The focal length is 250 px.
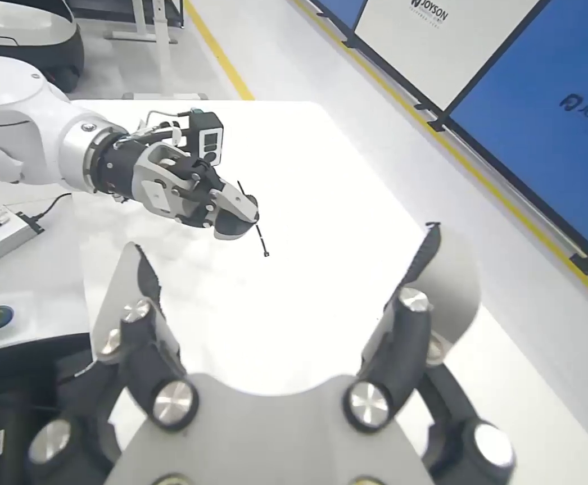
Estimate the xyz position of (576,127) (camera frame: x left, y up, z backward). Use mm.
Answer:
(-1588, 654, -1370)

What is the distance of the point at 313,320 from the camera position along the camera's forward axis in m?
0.37

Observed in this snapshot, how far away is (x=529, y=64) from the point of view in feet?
4.69

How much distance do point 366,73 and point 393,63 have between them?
297mm

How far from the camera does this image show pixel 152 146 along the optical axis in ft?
0.74

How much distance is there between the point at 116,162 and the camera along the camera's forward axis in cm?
22.9

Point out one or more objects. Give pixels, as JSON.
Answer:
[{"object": "thin black zip tie", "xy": [265, 249]}]

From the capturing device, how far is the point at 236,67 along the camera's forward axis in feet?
5.51

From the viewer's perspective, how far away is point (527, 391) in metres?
0.40

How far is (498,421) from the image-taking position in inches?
14.66

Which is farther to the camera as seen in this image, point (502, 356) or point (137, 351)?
point (502, 356)

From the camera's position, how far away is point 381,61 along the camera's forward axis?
212.3 centimetres

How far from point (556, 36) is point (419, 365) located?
2.21 meters

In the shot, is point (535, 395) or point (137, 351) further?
point (535, 395)

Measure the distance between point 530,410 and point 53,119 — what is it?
2.276ft

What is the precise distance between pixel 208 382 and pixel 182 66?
6.719ft

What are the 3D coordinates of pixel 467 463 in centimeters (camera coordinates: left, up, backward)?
(-4.2, -5.3, -6.4)

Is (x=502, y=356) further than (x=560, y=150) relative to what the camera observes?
No
